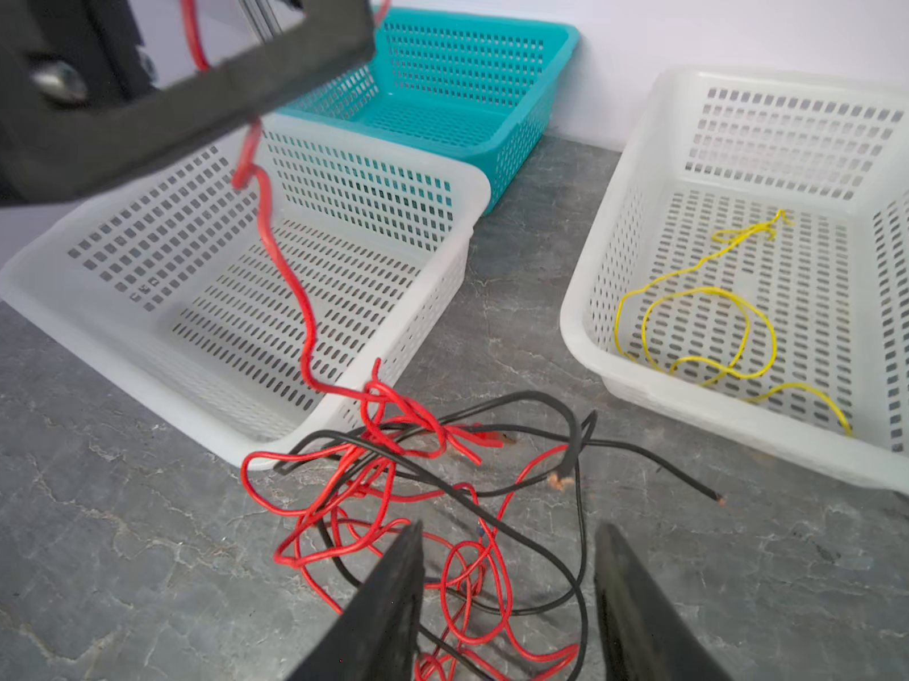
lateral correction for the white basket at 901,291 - Right.
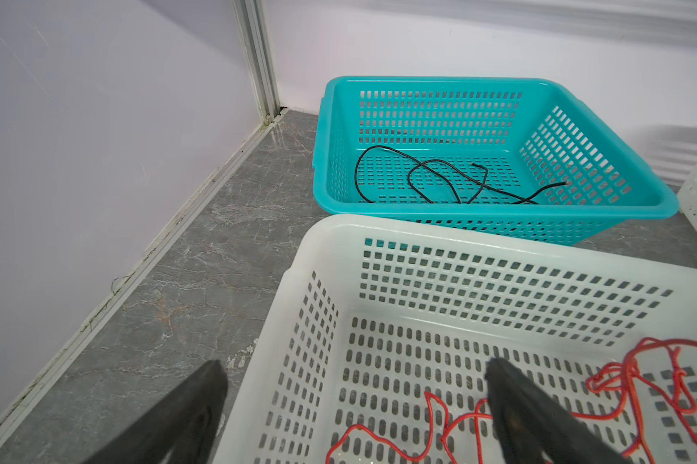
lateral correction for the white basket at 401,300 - Right.
